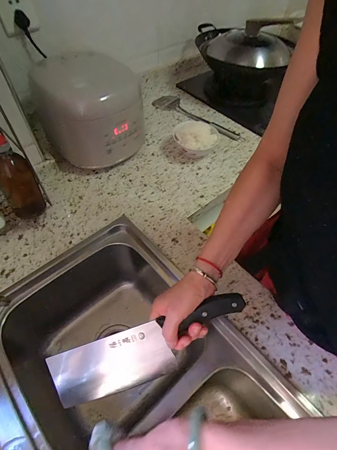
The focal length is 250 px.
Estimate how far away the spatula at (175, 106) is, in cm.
86.1
